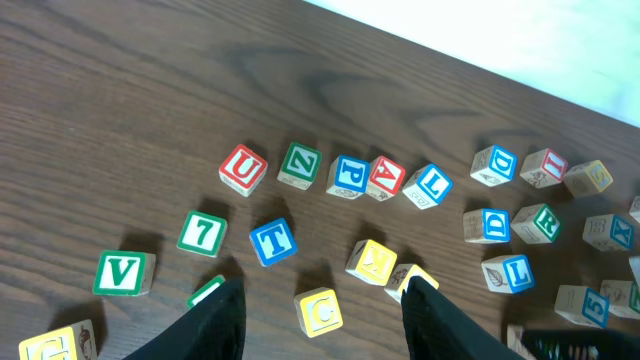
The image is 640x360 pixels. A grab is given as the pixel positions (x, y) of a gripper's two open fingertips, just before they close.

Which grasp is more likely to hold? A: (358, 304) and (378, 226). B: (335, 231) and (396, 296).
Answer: A

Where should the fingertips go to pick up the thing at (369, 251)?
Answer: [[346, 301], [383, 227]]

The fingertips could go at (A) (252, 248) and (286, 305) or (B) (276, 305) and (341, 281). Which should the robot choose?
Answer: B

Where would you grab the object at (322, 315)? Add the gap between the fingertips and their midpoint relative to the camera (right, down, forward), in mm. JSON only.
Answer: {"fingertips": [[285, 319], [342, 298]], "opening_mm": 52, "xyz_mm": [-7, 110, 277]}

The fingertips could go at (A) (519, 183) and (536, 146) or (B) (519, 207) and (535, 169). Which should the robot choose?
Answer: A

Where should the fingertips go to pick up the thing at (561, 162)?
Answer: [[514, 151], [558, 189]]

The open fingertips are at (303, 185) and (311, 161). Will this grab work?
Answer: No

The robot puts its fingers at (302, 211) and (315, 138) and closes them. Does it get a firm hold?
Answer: Yes

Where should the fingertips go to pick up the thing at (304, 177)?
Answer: [[291, 133], [306, 209]]

